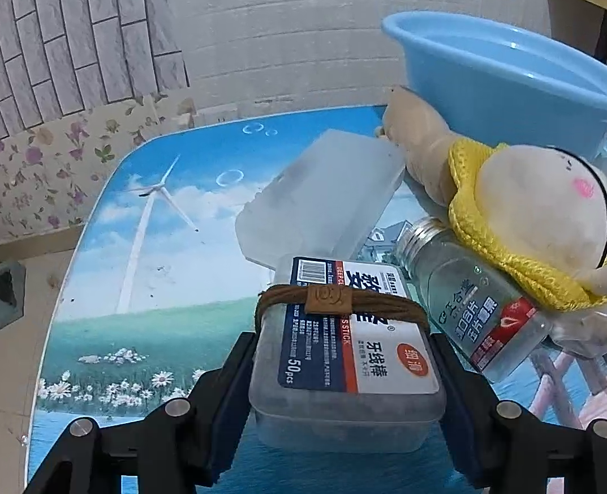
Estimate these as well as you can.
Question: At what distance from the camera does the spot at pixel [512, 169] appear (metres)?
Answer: It's roughly 0.129 m from the lens.

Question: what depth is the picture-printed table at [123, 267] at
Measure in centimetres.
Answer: Around 20.1 cm.

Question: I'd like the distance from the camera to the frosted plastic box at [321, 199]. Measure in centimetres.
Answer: Roughly 18.2 cm from the viewpoint.

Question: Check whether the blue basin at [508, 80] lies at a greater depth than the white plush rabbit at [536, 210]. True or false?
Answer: True

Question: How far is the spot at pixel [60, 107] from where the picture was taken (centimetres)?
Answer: The spot at pixel [60, 107] sits about 67.6 cm away.

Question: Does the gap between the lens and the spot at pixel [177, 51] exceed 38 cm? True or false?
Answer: True

